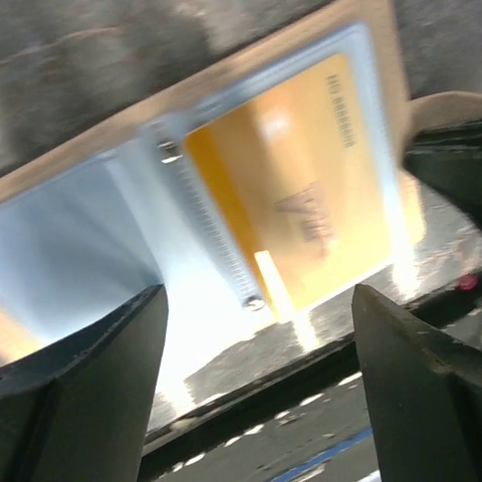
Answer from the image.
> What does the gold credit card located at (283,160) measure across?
57 mm
